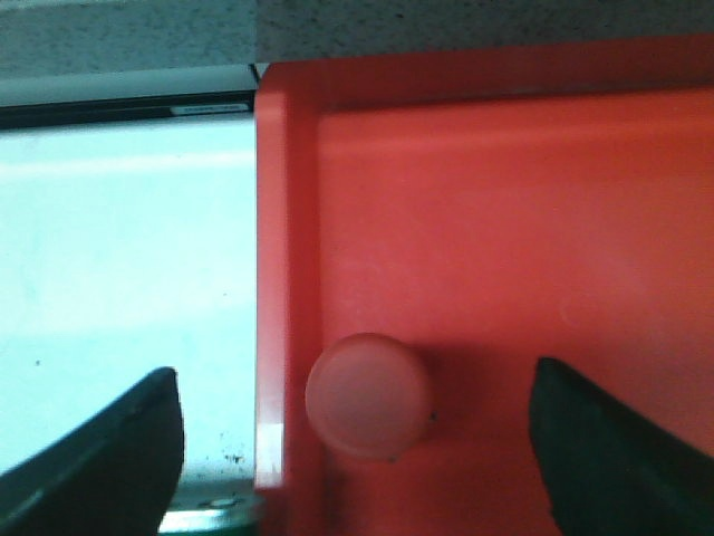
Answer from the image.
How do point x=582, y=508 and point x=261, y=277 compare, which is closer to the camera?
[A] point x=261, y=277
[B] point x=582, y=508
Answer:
B
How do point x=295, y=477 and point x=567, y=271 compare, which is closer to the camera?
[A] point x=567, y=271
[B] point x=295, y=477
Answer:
B
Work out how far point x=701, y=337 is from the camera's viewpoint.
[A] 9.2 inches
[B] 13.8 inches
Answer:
A
